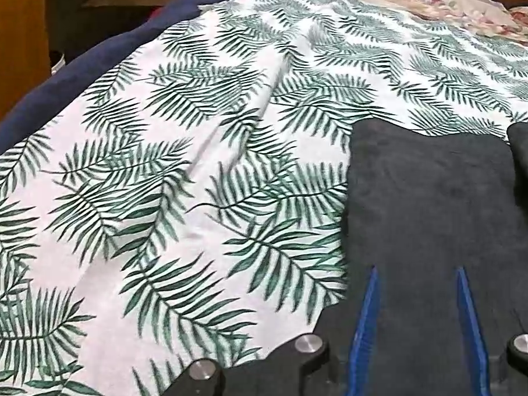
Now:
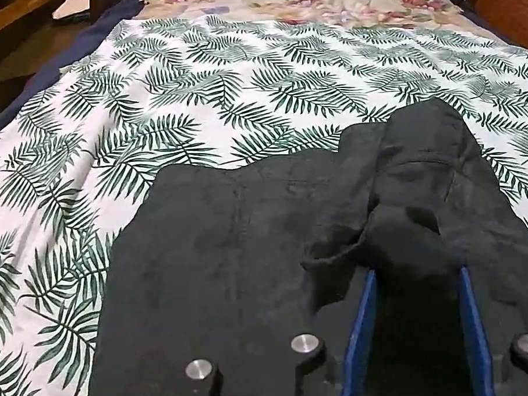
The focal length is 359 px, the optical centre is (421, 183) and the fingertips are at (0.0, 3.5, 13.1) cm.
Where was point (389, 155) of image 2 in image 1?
out of view
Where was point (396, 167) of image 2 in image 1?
out of view
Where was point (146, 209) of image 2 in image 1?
[364, 150]
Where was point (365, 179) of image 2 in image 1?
out of view
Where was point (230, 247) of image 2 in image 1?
[456, 195]
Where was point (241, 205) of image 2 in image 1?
[454, 165]
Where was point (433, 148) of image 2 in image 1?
out of view
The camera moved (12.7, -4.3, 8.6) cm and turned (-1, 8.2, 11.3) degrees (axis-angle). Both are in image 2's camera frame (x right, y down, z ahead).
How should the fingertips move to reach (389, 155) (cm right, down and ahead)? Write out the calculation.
Same point in image 1: out of view, so can't triangulate
Estimated depth: about 27.9 cm
Right of the camera = (x - centre x) * depth / focal length = (389 - 421) * 27.9 / 359 = -2.5 cm
Down from the camera = (y - centre y) * depth / focal length = (155 - 183) * 27.9 / 359 = -2.2 cm
From the fingertips = (right, down, depth) - fingertips = (-2.5, -2.2, 27.9) - (0.0, 3.5, 13.1) = (-2.5, -5.7, 14.8) cm
Between the fingers? no
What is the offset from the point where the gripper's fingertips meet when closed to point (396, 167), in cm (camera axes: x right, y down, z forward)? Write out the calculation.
Same point in image 1: out of view, so can't triangulate
Estimated depth: about 26.4 cm
Right of the camera = (x - centre x) * depth / focal length = (396 - 421) * 26.4 / 359 = -1.8 cm
Down from the camera = (y - centre y) * depth / focal length = (167 - 183) * 26.4 / 359 = -1.2 cm
From the fingertips = (right, down, depth) - fingertips = (-1.8, -1.2, 26.4) - (0.0, 3.5, 13.1) = (-1.8, -4.7, 13.3) cm
Between the fingers? no
